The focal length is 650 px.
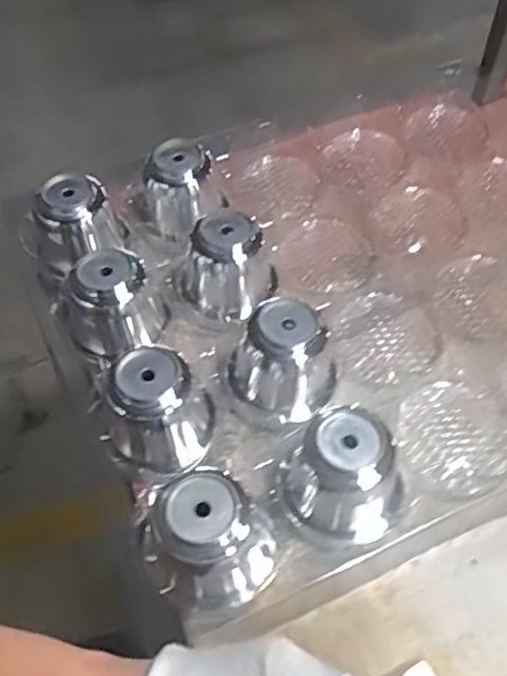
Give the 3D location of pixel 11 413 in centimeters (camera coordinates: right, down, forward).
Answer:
(-48.8, 15.1, 130.9)

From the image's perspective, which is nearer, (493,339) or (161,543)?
(161,543)

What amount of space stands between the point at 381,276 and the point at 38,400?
0.891 m

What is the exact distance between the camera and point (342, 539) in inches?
18.25

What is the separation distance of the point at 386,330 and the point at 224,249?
166 millimetres

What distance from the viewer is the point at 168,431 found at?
1.559ft

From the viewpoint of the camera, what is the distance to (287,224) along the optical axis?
65.7 cm

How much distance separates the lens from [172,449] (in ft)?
1.597

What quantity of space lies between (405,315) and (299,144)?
0.247m

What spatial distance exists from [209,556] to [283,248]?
326 millimetres

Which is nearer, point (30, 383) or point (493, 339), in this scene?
point (493, 339)

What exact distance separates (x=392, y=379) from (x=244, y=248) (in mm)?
167

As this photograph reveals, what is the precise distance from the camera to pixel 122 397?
0.459 m

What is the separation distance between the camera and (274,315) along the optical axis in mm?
493

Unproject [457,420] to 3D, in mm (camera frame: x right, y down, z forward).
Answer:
(167, 67, 531)

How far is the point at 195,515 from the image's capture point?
1.338 feet

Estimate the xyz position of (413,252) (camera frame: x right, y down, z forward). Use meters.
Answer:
(0.157, -0.084, 0.639)

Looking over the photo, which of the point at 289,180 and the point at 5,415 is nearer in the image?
the point at 289,180

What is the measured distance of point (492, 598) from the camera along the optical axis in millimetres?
451

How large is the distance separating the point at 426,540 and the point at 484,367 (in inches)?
6.52

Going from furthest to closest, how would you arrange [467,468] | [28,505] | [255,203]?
[28,505] → [255,203] → [467,468]

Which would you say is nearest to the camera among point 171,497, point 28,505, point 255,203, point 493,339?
point 171,497

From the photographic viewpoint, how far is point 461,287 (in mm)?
613
